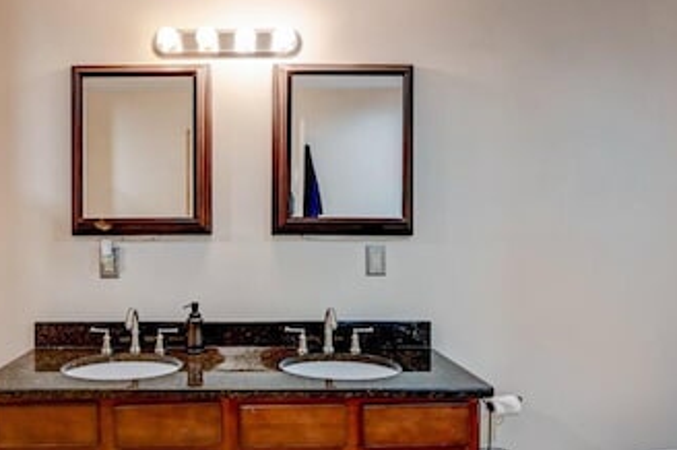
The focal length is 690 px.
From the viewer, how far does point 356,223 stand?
9.15 ft

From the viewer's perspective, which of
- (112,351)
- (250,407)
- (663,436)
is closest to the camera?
(250,407)

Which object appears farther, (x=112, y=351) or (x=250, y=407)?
(x=112, y=351)

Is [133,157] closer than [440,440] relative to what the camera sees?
No

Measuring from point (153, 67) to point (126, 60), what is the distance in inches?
4.7

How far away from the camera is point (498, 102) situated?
9.60 ft

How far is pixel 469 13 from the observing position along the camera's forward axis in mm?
2909

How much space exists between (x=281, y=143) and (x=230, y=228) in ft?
1.30

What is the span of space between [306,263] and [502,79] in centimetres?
108

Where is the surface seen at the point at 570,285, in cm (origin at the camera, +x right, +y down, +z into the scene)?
(92, 25, 296)

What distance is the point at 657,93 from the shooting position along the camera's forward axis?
3.00 m

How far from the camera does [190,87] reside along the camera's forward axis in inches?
107

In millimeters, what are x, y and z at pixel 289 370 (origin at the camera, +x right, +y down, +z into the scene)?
(-173, 500, 2371)

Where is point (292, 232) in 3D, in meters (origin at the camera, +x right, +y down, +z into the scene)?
(-0.19, 0.03, 2.78)

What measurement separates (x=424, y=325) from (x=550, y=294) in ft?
1.75

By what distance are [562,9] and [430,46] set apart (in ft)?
1.80

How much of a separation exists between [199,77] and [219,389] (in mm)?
1257

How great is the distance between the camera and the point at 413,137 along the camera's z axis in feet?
9.38

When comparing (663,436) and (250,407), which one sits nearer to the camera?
(250,407)

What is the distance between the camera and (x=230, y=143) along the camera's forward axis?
2.77 m

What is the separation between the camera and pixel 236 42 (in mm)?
2721

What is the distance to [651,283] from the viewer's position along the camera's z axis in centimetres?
300

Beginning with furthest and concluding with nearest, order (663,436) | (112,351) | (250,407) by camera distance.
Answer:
(663,436), (112,351), (250,407)
